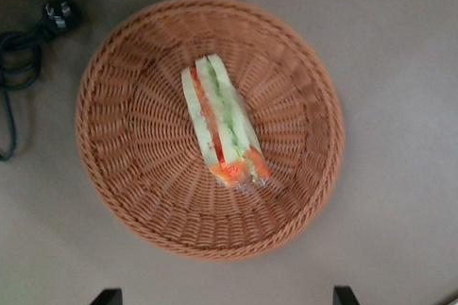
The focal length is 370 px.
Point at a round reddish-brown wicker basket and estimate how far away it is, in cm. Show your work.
Pixel: (127, 105)
Edges: (113, 31), (306, 224)
Size in pixels = √((306 - 113)² + (224 - 31)²) = 273 px
True size ≈ 29.2 cm
Distance = focal length · true size / size in pixels = 370 · 29.2 / 273 = 39.6 cm
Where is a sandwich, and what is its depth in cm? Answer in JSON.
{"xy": [222, 131], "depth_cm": 33.3}
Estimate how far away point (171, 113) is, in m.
0.428
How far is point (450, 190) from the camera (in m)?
0.451
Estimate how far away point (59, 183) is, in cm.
47.4
